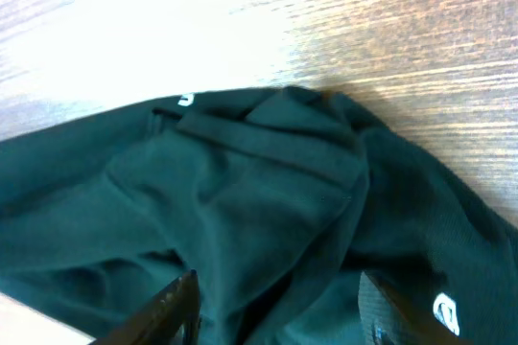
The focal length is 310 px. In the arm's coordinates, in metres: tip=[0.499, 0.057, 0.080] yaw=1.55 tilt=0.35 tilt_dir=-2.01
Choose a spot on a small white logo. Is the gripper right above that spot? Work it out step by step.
Small white logo: pixel (186, 101)
Spot straight below the gripper: (322, 219)
Offset right in the picture ≈ -0.090 m
Offset up in the picture ≈ 0.048 m
Picture right, in the arm's axes = (cos(yaw), sin(yaw)) = (cos(1.55), sin(1.55)) = (0.021, 1.000)
Picture up, in the arm's axes = (-sin(yaw), cos(yaw)) = (-1.000, 0.021)
Move = offset right × picture right + offset up × picture up = -0.090 × (0.021, 1.000) + 0.048 × (-1.000, 0.021) = (-0.050, -0.089) m
Goal = tip + move = (0.499, 0.057) + (-0.050, -0.089) = (0.449, -0.032) m
Length of the move = √((-0.050)² + (-0.089)²) = 0.102 m
Lined up (within 0.02 m)? 0.102 ≥ 0.02, so no
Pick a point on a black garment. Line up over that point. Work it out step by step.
Black garment: pixel (256, 187)
Spot straight below the gripper: (322, 219)
Offset right in the picture ≈ -0.033 m
Offset up in the picture ≈ 0.010 m
Picture right, in the arm's axes = (cos(yaw), sin(yaw)) = (cos(1.55), sin(1.55)) = (0.021, 1.000)
Picture up, in the arm's axes = (-sin(yaw), cos(yaw)) = (-1.000, 0.021)
Move = offset right × picture right + offset up × picture up = -0.033 × (0.021, 1.000) + 0.010 × (-1.000, 0.021) = (-0.011, -0.033) m
Goal = tip + move = (0.499, 0.057) + (-0.011, -0.033) = (0.488, 0.024) m
Length of the move = √((-0.011)² + (-0.033)²) = 0.035 m
Lined up to begin with (within 0.02 m)? 0.035 ≥ 0.02, so no
